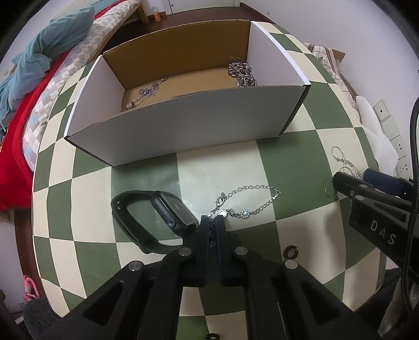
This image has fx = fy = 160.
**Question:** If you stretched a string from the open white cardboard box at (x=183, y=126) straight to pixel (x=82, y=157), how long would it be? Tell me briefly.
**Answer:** They're about 0.15 meters apart.

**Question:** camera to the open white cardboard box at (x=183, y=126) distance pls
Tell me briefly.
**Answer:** 0.11 meters from the camera.

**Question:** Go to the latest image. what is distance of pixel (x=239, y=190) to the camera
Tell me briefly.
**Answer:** Depth: 0.13 meters.

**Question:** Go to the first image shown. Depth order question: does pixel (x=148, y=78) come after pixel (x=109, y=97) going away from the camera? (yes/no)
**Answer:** Yes

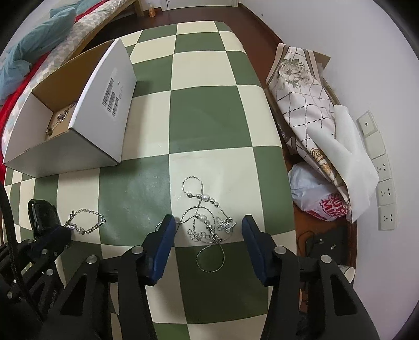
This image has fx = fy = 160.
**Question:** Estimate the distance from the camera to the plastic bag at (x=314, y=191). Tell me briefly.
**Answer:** Roughly 0.45 meters.

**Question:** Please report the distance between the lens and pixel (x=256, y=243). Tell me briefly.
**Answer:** Roughly 0.08 meters from the viewpoint.

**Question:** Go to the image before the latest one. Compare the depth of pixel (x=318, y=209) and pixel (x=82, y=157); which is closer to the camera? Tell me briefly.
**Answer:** Looks like pixel (x=318, y=209).

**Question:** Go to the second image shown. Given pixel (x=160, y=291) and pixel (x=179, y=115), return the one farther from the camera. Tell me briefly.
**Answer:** Pixel (x=179, y=115) is farther.

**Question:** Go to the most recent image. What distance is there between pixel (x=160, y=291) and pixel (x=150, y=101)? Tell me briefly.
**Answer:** 0.19 meters or so.

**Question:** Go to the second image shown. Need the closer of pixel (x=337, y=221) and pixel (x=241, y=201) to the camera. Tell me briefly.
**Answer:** Pixel (x=241, y=201) is nearer the lens.

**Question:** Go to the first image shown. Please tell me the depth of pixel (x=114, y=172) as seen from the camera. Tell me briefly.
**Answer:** Roughly 0.15 meters.

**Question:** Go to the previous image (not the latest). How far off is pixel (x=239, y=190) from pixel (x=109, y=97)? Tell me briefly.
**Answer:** 0.17 meters

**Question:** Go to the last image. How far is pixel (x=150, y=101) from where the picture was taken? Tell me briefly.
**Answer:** Roughly 0.16 meters.

